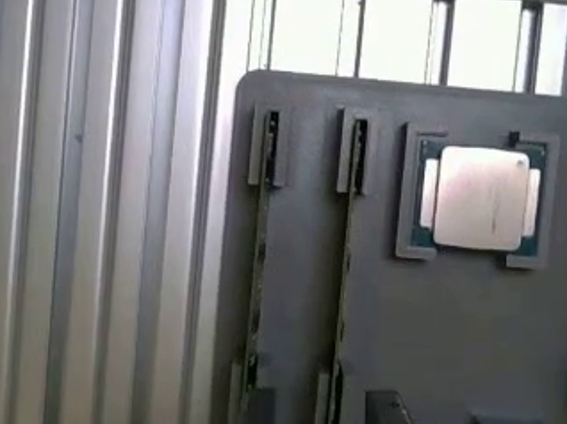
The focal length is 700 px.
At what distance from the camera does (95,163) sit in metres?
0.311

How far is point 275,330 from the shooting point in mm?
310

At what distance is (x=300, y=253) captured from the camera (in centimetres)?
30.9

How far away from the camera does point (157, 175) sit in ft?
1.033

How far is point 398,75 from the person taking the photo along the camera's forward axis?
0.312 meters

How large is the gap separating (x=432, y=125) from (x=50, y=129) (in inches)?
6.59

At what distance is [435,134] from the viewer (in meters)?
0.296

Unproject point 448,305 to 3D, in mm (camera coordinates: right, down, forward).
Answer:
(72, 41, 311)

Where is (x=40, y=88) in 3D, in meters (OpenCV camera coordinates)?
(-0.108, -0.055, 0.308)

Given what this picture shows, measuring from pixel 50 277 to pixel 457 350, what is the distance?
0.184 meters

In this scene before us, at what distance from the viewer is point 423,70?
0.313m

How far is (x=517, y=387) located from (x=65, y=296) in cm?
20.6

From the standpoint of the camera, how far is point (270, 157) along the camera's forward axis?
28.8cm

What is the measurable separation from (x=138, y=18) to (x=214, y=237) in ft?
0.338

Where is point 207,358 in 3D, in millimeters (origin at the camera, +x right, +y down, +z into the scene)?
(-34, 66, 315)

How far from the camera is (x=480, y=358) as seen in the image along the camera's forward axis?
1.027ft

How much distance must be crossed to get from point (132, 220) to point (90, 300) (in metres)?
0.041

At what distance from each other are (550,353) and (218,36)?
20.4cm
